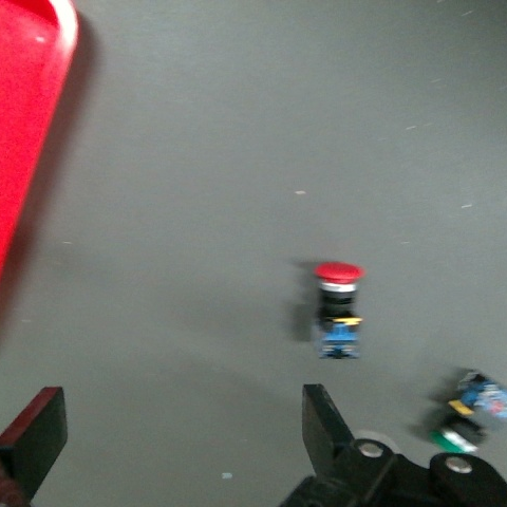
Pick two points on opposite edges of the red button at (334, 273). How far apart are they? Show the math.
Actual span ≈ 4.0 cm
Endpoints: (315, 273), (363, 273)
Span in the image = 363 − 315 = 48 px
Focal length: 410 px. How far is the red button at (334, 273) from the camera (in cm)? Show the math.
Depth = focal length × actual span ÷ span in the image = 410 × 4.0 ÷ 48 = 34.2 cm
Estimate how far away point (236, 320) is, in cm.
37.7
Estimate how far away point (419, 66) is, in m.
0.326
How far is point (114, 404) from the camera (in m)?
0.401
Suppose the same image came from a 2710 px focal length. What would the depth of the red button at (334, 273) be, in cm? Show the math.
Depth = focal length × actual span ÷ span in the image = 2710 × 4.0 ÷ 48 = 225.8 cm
